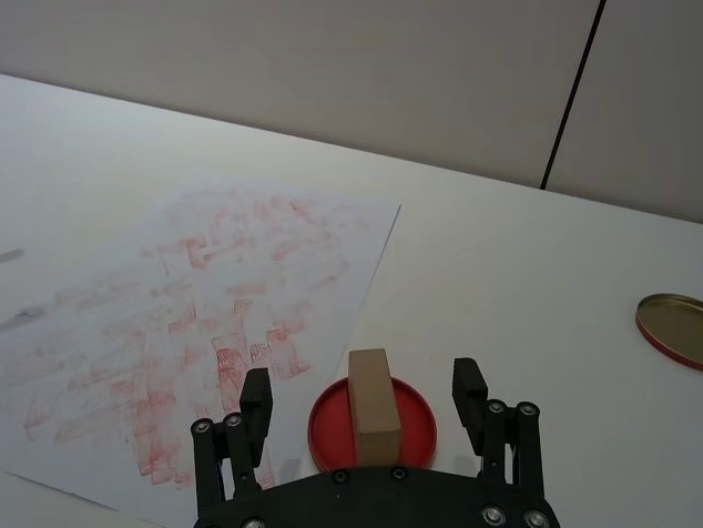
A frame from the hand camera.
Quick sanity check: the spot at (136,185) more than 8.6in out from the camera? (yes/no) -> yes
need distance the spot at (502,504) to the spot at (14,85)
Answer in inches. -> That's roughly 30.8in.
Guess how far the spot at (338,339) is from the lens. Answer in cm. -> The camera is 27.5cm from the spot at (338,339).
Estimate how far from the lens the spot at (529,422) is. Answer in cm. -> Its depth is about 14.7cm.
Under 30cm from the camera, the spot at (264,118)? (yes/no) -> no
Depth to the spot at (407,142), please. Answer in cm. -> Its depth is about 45.4cm.
